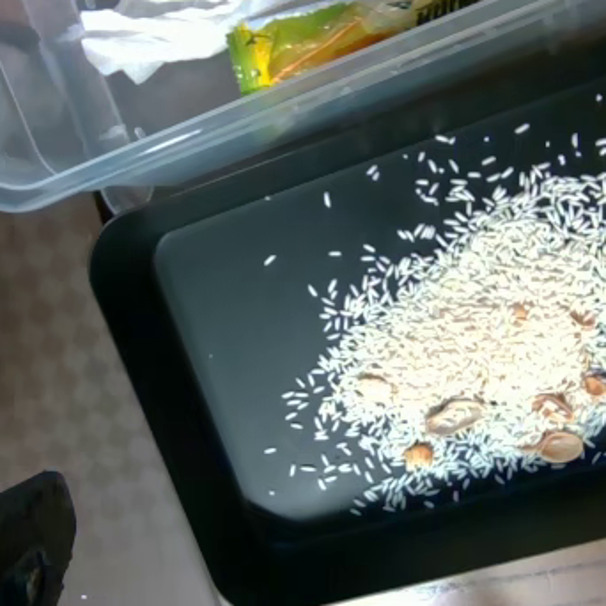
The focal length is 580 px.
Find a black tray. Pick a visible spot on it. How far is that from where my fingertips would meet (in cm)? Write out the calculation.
Where the fingertips would meet: at (347, 525), depth ≈ 9.5 cm
Black tray: at (296, 557), depth ≈ 28.6 cm
Forward = object depth − fingertip depth = 28.6 − 9.5 = 19.1 cm
Right of the fingertips ≈ -2.6 cm
Down from the fingertips ≈ 8.6 cm
Distance = √(forward² + right² + down²) = √(19.1² + (-2.6)² + 8.6²) = 21.1 cm
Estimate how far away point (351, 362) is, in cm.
27.0
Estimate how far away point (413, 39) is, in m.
0.149
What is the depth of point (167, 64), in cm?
25.1
